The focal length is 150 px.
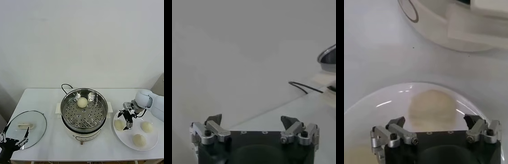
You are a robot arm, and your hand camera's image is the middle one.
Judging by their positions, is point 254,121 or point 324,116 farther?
point 254,121

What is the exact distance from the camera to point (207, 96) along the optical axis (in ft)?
2.029

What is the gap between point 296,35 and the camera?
2.108 ft

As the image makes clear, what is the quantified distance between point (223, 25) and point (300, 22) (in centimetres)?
32.0

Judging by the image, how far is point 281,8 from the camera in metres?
0.607

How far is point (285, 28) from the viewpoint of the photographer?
62.6 centimetres

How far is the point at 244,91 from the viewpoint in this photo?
64.9 centimetres

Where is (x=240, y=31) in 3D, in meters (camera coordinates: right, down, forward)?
(-0.054, -0.201, 0.593)

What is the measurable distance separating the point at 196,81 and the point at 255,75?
0.252 m

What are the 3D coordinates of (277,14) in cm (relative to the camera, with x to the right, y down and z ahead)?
(9.4, -27.2, 60.9)

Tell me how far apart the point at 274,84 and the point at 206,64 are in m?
0.311

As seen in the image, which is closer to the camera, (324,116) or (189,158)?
(324,116)

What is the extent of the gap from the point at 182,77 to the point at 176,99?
0.322 feet

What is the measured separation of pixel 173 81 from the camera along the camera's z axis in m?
0.576

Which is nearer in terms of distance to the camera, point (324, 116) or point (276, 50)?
point (324, 116)

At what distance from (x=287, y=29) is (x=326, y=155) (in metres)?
0.478

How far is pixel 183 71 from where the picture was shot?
0.577 m

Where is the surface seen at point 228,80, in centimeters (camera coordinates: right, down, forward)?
(-10.8, -0.6, 62.3)

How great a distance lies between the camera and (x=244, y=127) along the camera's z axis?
637mm

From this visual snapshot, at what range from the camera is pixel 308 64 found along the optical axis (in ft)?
2.234

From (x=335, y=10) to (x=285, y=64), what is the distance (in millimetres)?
308
